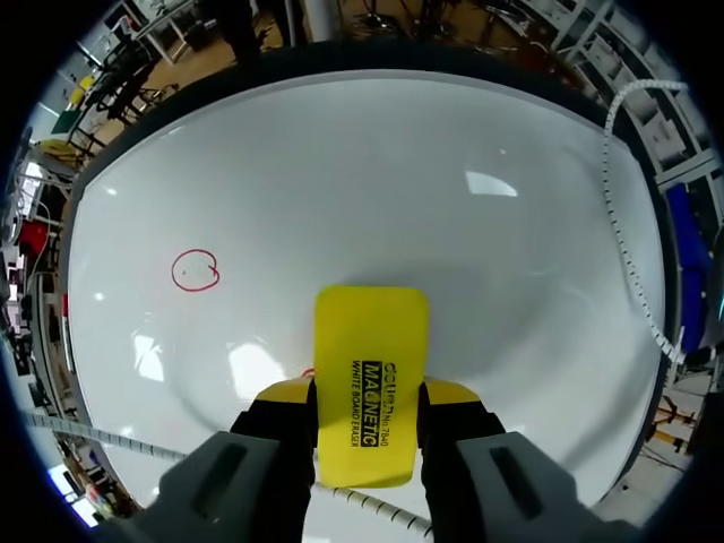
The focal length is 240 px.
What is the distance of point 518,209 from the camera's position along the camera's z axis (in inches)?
5.08

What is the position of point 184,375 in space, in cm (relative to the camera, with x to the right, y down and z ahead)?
(-13.2, 7.1, 12.4)

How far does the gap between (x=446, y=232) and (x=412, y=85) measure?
0.406 ft

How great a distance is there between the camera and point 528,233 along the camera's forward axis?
0.419 ft

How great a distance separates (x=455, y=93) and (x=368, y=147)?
9.4 cm

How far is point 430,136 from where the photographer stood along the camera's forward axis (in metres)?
0.134

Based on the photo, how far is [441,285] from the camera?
0.126 m

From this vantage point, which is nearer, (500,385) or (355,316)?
(355,316)

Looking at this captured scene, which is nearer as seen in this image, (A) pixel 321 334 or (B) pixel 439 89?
(A) pixel 321 334

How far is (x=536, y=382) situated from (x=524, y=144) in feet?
0.572

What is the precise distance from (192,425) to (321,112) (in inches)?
10.01

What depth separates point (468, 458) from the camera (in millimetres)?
43

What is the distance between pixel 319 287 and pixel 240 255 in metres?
0.055

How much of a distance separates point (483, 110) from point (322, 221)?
0.152m

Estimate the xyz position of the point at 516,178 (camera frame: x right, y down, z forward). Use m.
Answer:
(0.102, -0.068, 0.131)

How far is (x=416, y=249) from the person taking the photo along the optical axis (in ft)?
0.420

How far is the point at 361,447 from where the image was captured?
0.082 meters

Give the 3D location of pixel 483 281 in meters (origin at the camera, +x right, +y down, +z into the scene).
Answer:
(0.067, 0.002, 0.126)

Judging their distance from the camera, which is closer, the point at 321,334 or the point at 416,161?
the point at 321,334

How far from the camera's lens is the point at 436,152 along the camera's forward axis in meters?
0.133

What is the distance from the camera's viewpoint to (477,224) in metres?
0.129
